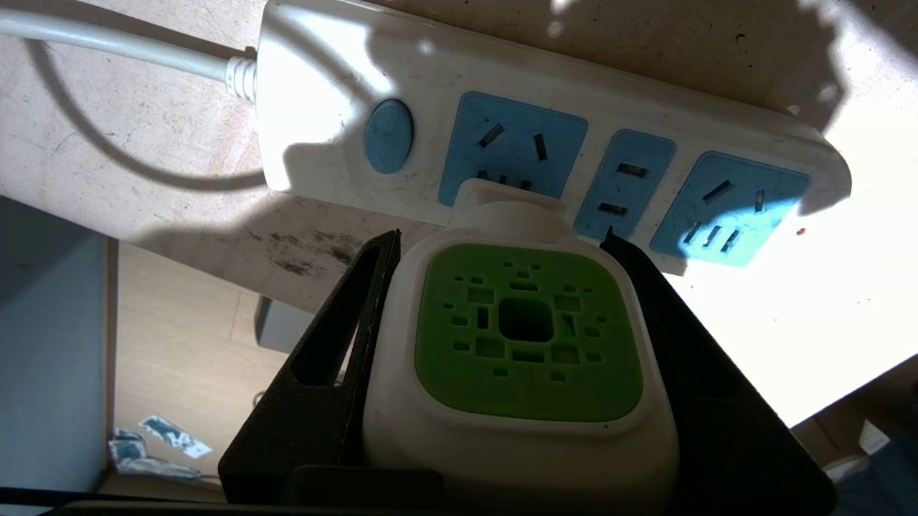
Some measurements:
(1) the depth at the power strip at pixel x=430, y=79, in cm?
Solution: 11.9 cm
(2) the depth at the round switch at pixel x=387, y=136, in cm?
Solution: 12.7 cm
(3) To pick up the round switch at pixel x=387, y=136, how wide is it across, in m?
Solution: 0.014 m
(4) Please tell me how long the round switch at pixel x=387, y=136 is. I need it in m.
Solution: 0.021 m
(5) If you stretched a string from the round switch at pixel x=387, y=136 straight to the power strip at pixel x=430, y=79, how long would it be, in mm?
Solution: 19 mm
